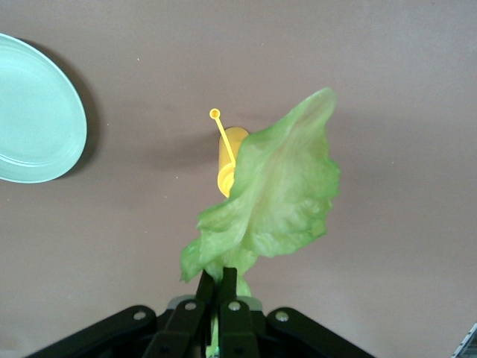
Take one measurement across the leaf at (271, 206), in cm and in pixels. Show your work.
Physical size ≈ 9.7 cm
Edges: (235, 267), (336, 101)
Apparent size = sqrt((336 - 235)^2 + (267 - 101)^2) = 194 px
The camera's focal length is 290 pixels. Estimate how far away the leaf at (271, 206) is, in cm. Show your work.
Depth = focal length * physical size / apparent size = 290 * 9.7 / 194 = 14.5 cm
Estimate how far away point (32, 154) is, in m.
0.421
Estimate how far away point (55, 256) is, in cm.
50.9
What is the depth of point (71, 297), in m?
0.552
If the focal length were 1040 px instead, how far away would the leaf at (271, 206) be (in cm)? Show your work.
Depth = focal length * physical size / apparent size = 1040 * 9.7 / 194 = 52.0 cm
